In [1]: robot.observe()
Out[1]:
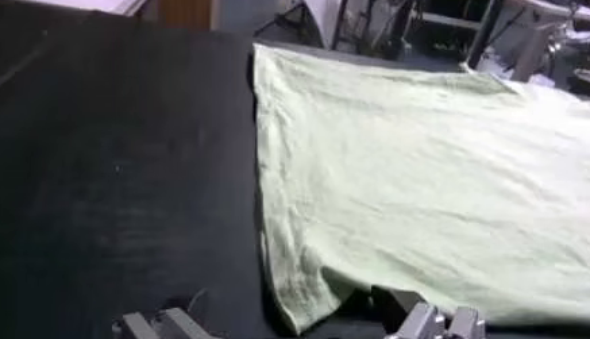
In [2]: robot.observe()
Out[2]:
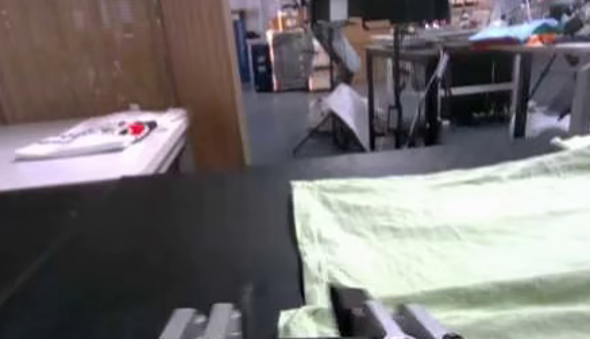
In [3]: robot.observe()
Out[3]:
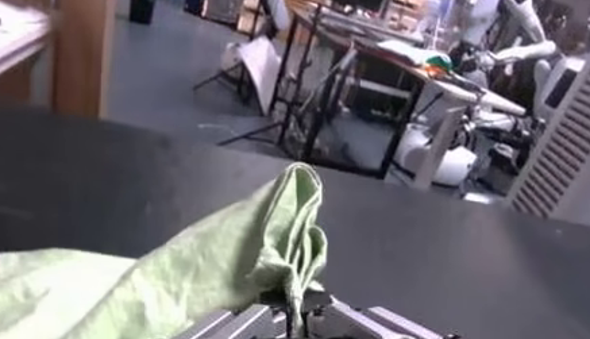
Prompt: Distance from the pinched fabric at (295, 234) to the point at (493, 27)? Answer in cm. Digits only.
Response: 291

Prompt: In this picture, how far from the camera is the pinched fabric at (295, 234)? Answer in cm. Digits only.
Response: 26

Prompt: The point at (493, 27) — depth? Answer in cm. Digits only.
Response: 277

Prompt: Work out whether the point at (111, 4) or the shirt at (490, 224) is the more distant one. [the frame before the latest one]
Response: point at (111, 4)

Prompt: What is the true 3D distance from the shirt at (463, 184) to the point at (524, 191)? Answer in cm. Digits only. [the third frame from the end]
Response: 6

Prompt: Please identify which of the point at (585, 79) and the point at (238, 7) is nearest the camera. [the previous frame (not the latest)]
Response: point at (585, 79)

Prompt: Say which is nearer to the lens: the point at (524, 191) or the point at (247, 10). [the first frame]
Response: point at (524, 191)

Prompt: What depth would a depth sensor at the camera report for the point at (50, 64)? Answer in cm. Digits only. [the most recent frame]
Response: 105

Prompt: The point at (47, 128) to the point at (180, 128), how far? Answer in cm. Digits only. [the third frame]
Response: 221

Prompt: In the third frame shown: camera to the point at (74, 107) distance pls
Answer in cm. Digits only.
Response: 106

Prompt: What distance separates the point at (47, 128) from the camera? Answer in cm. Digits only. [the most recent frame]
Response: 51

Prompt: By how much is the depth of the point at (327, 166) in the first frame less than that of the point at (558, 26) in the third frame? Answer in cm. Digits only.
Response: 664

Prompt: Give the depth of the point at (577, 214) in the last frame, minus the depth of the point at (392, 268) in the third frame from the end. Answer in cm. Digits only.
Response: 99

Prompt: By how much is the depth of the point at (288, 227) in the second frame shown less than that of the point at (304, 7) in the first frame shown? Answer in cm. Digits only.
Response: 279

